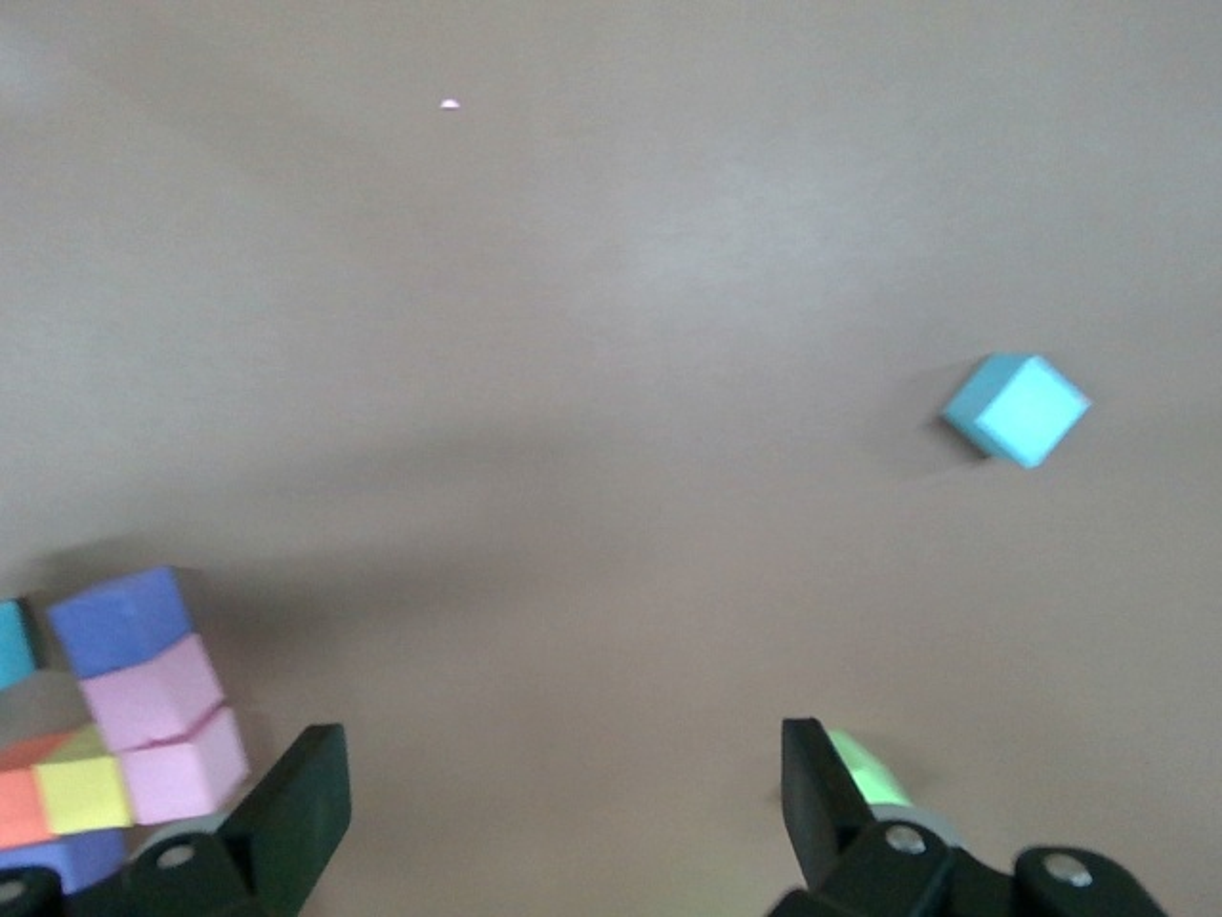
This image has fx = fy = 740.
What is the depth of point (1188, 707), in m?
0.644
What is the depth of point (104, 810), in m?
0.567
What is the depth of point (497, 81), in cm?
54.0
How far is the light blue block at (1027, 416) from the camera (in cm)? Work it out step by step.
Actual size ≈ 7.8 cm
Edges: (976, 373), (1057, 442)
Apparent size = sqrt((1057 - 976)^2 + (442 - 373)^2) = 106 px
Depth = focal length * actual size / apparent size = 740 * 7.8 / 106 = 54.5 cm
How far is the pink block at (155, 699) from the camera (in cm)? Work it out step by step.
Actual size ≈ 6.3 cm
Edges: (141, 664), (172, 738)
Apparent size = sqrt((172 - 141)^2 + (738 - 664)^2) = 80 px
Depth = focal length * actual size / apparent size = 740 * 6.3 / 80 = 58.3 cm
